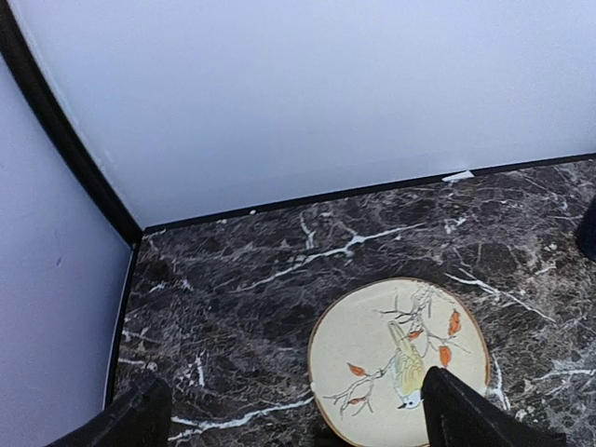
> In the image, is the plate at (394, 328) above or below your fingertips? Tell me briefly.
The plate at (394, 328) appears above the fingertips in the image.
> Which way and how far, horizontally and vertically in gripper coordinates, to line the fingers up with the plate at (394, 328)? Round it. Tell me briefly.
Shift 5 in right and 6 in down.
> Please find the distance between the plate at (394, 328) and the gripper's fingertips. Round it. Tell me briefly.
The plate sits 11 in from the gripper's fingertips.
